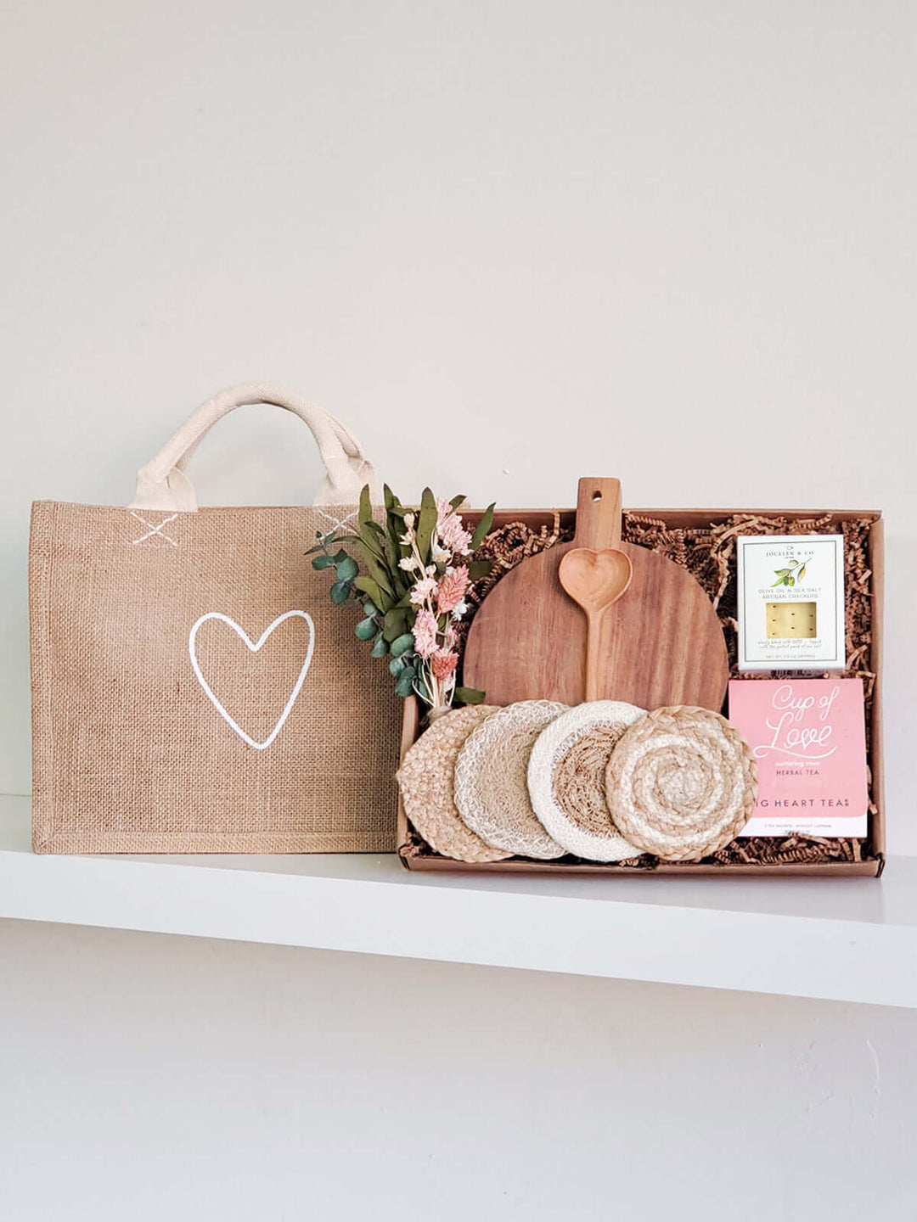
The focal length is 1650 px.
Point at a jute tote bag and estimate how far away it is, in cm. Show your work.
Location: (205, 667)
Edges: (180, 429), (227, 850)
Apparent span = √((227 - 180)² + (850 - 429)²) = 424 px
True span ≈ 32.1 cm
Distance = focal length · true span / apparent span = 1650 · 32.1 / 424 = 124.9 cm
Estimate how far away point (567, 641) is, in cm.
118.4
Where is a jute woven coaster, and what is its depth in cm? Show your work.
Location: (681, 783)
Edges: (649, 852), (713, 713)
Apparent span = √((713 - 649)² + (852 - 713)²) = 153 px
True span ≈ 10.4 cm
Distance = focal length · true span / apparent span = 1650 · 10.4 / 153 = 112.2 cm
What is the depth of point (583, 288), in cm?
137.1
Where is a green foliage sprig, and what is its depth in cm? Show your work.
Location: (410, 588)
Edges: (385, 485), (436, 708)
Apparent span = √((436 - 385)² + (708 - 485)²) = 229 px
True span ≈ 16.5 cm
Distance = focal length · true span / apparent span = 1650 · 16.5 / 229 = 118.9 cm
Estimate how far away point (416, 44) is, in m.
1.420
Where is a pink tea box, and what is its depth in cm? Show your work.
Location: (805, 754)
Edges: (784, 680), (828, 836)
Apparent span = √((828 - 784)² + (836 - 680)²) = 162 px
True span ≈ 11.3 cm
Distance = focal length · true span / apparent span = 1650 · 11.3 / 162 = 115.1 cm
